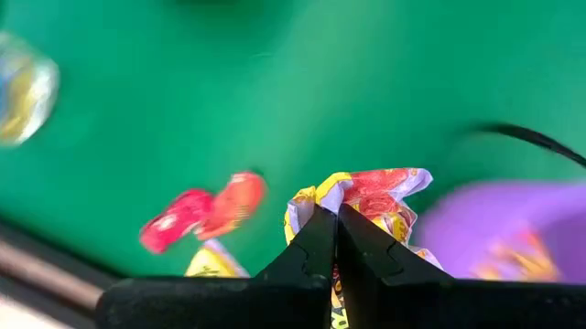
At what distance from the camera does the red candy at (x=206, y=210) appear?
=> Somewhere near 29.3 cm.
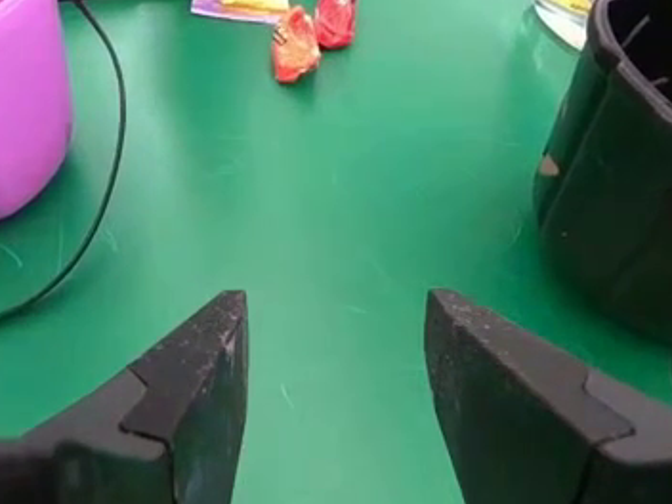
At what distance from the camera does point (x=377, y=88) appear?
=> Somewhere near 45.3 cm.
